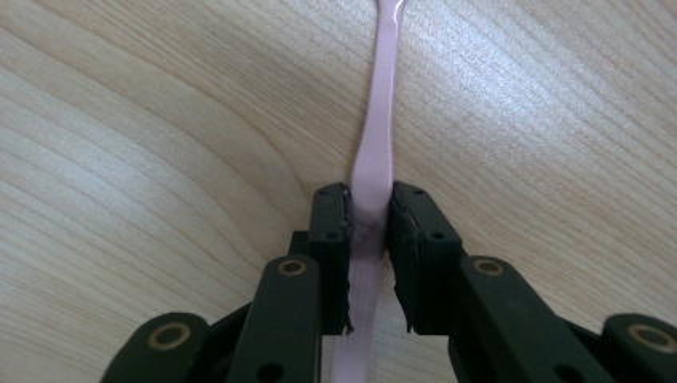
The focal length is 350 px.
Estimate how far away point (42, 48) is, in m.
0.099
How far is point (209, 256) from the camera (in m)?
0.117
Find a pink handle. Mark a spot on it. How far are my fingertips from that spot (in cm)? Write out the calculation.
Where the fingertips would meet: at (365, 211), depth: about 11.2 cm
Pink handle: at (376, 144), depth: about 9.8 cm
Forward = object depth - fingertip depth = 9.8 - 11.2 = -1.4 cm
Right of the fingertips: about 0.2 cm
Down from the fingertips: about -2.0 cm
Total distance = sqrt(forward^2 + right^2 + down^2) = sqrt((-1.4)^2 + 0.2^2 + (-2.0)^2) = 2.4 cm
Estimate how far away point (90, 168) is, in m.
0.110
